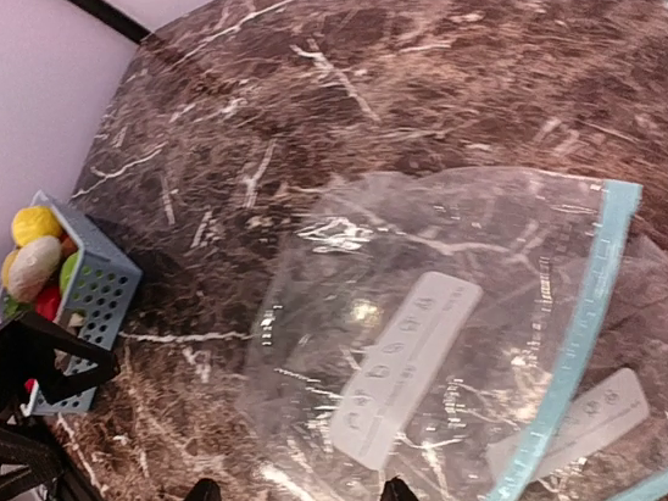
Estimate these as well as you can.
Is the bag located at x=426, y=329 to the gripper's left or to its right?
Answer:
right
The basket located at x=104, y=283 sits on which side of the fingers, left or right?
Answer:
left
distance from fingertips to the teal zipper strip located at x=621, y=198? Roughly is fine. Say it as you would aloud.
Answer:
seventeen centimetres
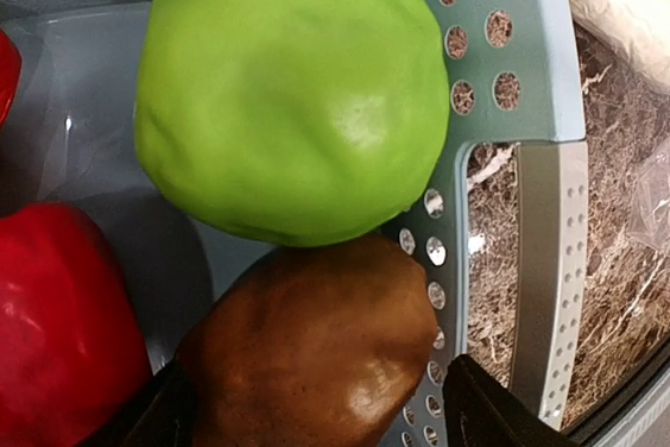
Is the pepper located at x=44, y=353 to the gripper's left or to its right?
Answer:
left
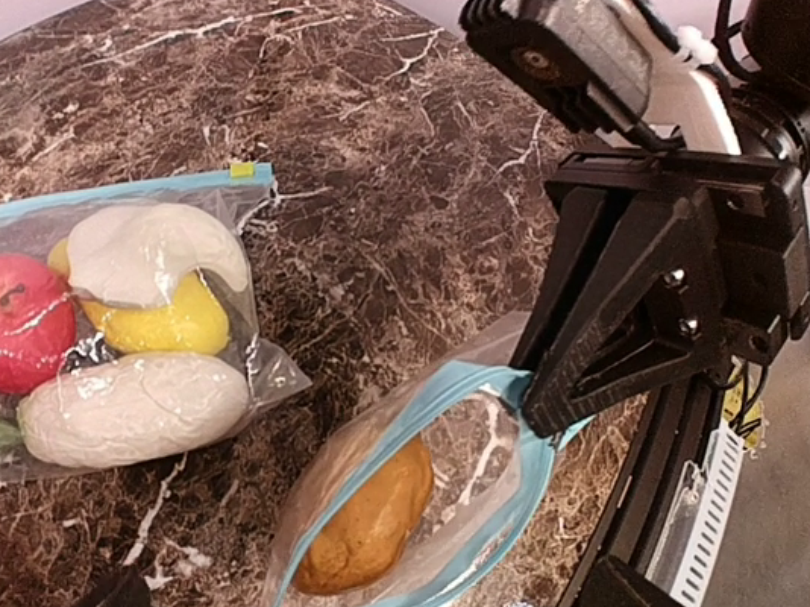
Is the red fruit to the gripper's left or to its right?
Answer:
left
